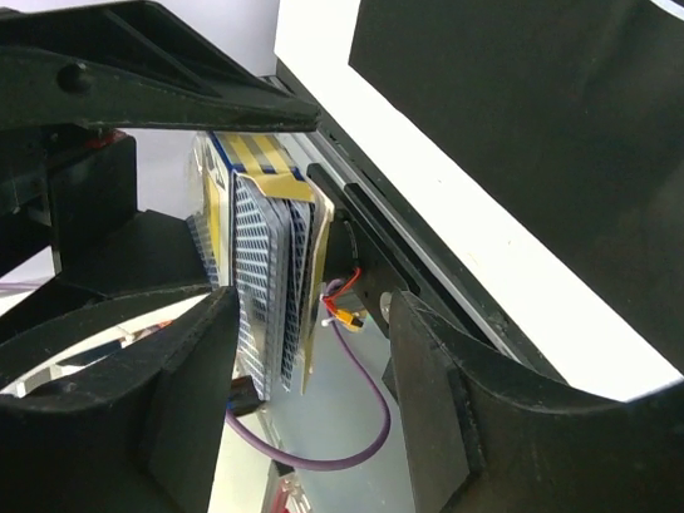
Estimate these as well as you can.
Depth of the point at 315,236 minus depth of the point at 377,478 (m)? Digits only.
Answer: -0.405
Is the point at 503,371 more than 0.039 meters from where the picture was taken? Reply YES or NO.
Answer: YES
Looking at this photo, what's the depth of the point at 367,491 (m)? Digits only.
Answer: 0.561
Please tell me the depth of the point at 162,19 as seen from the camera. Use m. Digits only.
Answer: 0.173
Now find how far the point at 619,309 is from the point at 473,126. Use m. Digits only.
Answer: 0.140
